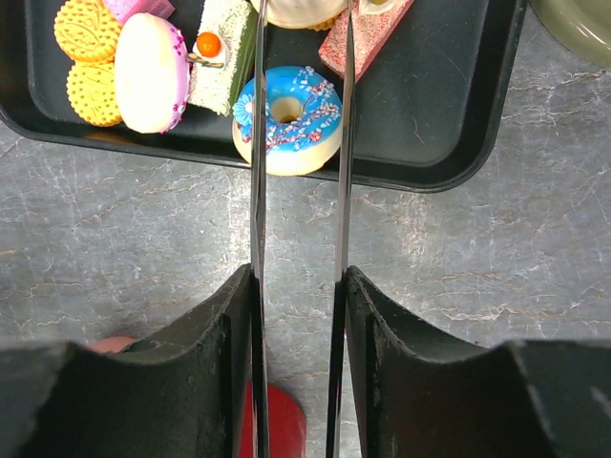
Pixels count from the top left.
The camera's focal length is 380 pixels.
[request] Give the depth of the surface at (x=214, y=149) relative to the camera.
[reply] 25.4 centimetres
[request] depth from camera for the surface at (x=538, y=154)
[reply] 23.9 centimetres
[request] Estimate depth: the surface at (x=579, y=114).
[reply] 23.1 centimetres
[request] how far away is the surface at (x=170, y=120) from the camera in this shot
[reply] 22.6 centimetres
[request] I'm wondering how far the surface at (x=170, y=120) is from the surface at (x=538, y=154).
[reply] 23.4 centimetres
